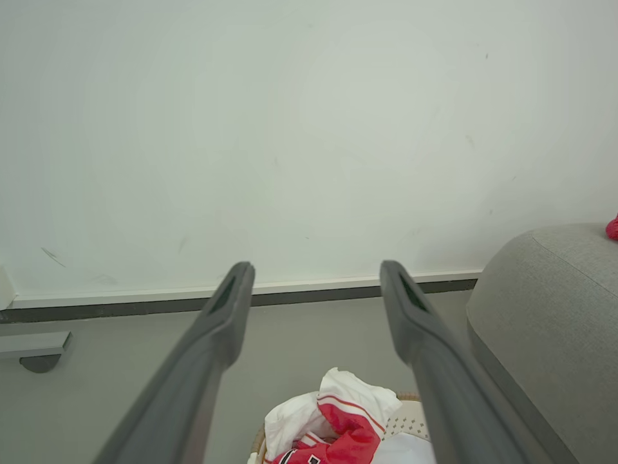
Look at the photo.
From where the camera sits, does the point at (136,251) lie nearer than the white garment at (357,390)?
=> no
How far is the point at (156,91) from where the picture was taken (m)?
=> 0.550 metres
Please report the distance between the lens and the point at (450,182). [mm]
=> 750 millimetres
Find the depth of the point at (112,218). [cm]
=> 63.9 centimetres
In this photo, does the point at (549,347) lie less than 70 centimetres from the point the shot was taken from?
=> yes
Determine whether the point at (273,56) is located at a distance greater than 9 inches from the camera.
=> yes
